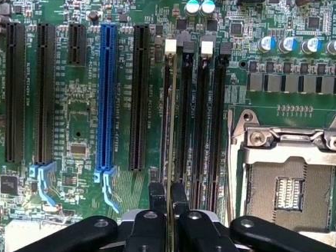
The camera's distance to the processor socket near (292,184) comes out to 194 millimeters.
Looking through the camera, the ram near (169,141) is about 183 millimeters away.
Between the point at (107,250) and the point at (236,202), the object deeper in the scene is the point at (236,202).
The distance separating the processor socket near (292,184) and the ram near (169,141) is roughly 80 millimeters.
Seen from the camera, the point at (26,202) lies at a depth of 199 millimeters.
From where the picture was taken, the point at (82,92) is about 190 millimeters away.
